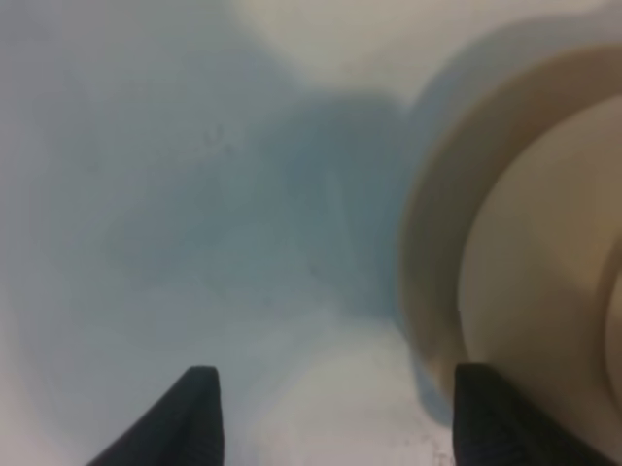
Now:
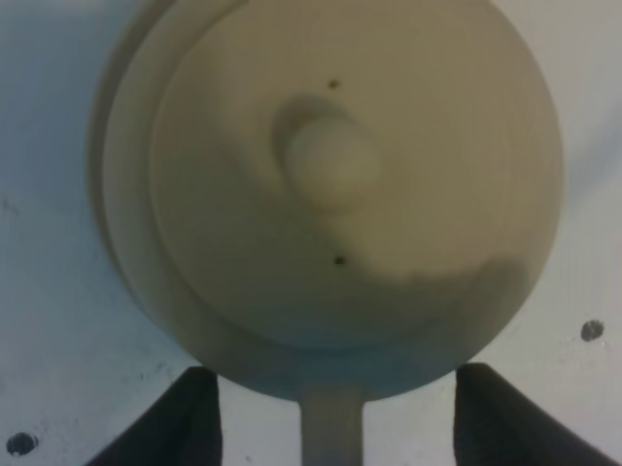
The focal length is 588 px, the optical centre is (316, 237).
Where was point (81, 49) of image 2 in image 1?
[392, 147]
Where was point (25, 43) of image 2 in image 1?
[343, 136]
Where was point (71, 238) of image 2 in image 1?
[351, 314]
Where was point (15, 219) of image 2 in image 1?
[305, 292]
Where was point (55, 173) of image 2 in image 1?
[349, 254]
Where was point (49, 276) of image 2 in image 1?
[325, 346]
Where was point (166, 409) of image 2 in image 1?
on the gripper
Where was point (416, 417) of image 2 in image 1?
out of view
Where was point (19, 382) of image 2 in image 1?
[281, 439]
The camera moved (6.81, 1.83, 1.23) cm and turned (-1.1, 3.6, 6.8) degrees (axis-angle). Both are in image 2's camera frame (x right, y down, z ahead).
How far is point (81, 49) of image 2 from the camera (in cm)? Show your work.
Match in image 1: (392, 147)
Lens distortion: small
With the camera's turn undone = (392, 147) rotated by (1.1, -3.6, -6.8) degrees = (343, 130)
Shift in x = 343 - 81 = 262 px
Pixels from centre = 343 - 316 = 27 px
Depth = (focal length * move right - pixels from centre * move ahead) / shift = (588 * 6.81 - 27 * 1.23) / 262 = (4004.28 - 33.21) / 262 = 3971.07 / 262 = 15.2 cm
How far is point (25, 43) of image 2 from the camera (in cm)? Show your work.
Match in image 1: (343, 136)
Lens distortion: small
With the camera's turn undone = (343, 136) rotated by (1.1, -3.6, -6.8) degrees = (293, 124)
Shift in x = 293 - 25 = 268 px
Pixels from centre = 293 - 316 = -23 px
Depth = (focal length * move right - pixels from centre * move ahead) / shift = (588 * 6.81 - (-23) * 1.23) / 268 = (4004.28 - (-28.29)) / 268 = 4032.57 / 268 = 15.0 cm
